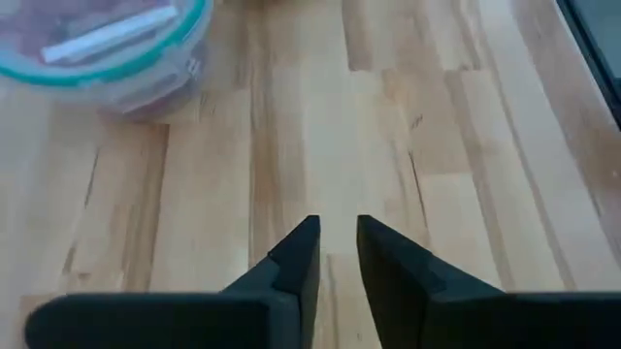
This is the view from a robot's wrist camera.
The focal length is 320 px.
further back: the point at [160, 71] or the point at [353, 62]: The point at [353, 62].
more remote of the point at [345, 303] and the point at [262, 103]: The point at [262, 103].
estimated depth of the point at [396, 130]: 283 mm.
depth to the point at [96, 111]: 288 mm.
